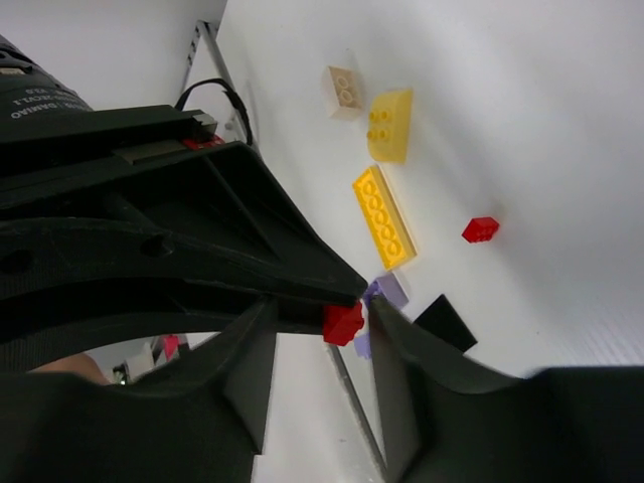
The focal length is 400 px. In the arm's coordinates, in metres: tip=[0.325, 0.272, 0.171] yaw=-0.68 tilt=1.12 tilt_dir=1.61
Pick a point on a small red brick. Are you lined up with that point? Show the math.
Small red brick: at (342, 322)
Where the gripper would land if lowered straight down: (321, 303)
Offset right in the picture ≈ 0.002 m
Offset up in the picture ≈ -0.009 m
Picture right, in the arm's axes = (cos(yaw), sin(yaw)) = (cos(-0.68), sin(-0.68)) = (0.778, -0.629)
Picture up, in the arm's axes = (-sin(yaw), cos(yaw)) = (0.629, 0.778)
Move = offset right × picture right + offset up × picture up = 0.002 × (0.778, -0.629) + (-0.009) × (0.629, 0.778) = (-0.004, -0.008) m
Target = tip + move = (0.325, 0.272) + (-0.004, -0.008) = (0.321, 0.264) m
Length of the move = √((-0.004)² + (-0.008)²) = 0.009 m
Lined up (within 0.02 m)? 0.009 < 0.02, so yes
